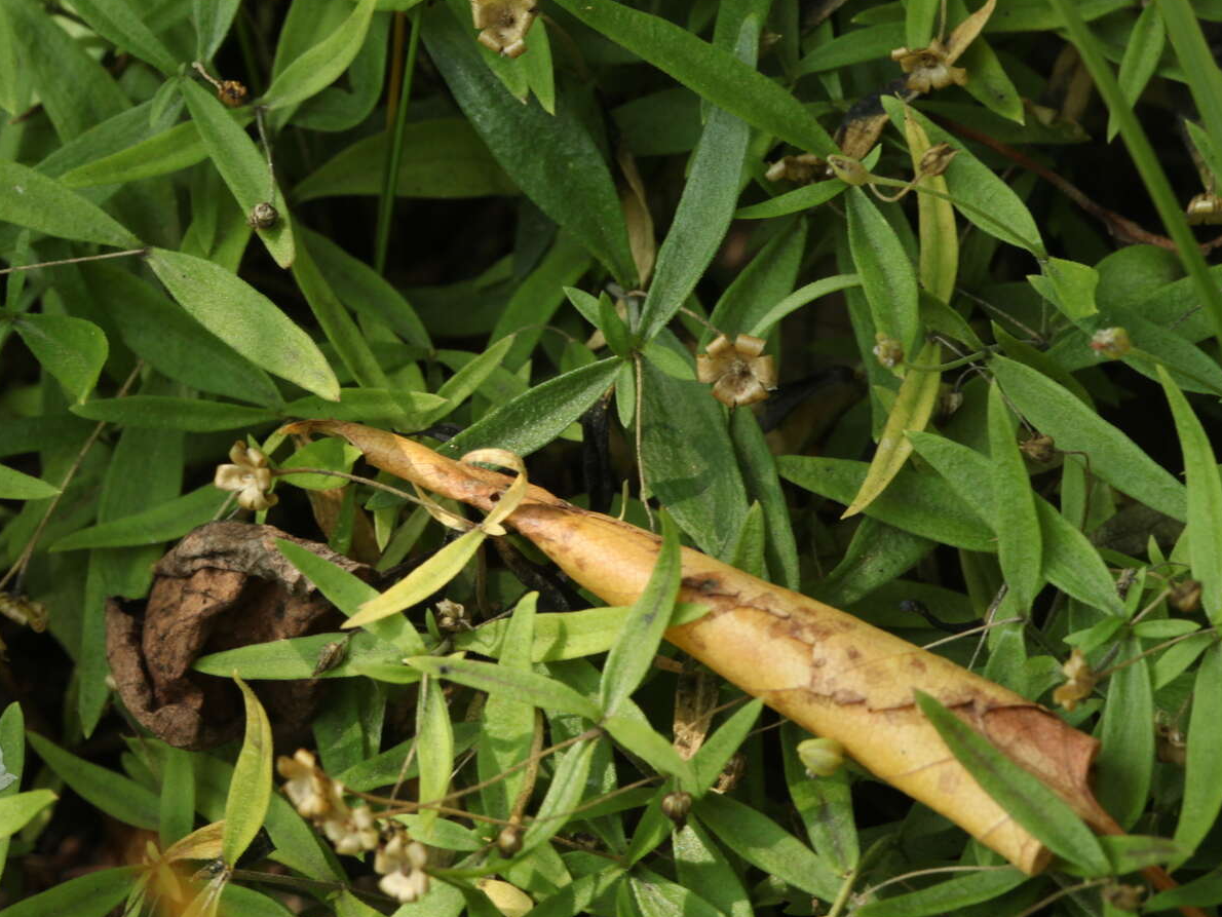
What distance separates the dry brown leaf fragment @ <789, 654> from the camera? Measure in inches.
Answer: 7.1 inches.
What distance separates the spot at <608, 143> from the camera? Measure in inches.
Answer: 8.3 inches.
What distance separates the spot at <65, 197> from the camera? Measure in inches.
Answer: 7.8 inches.
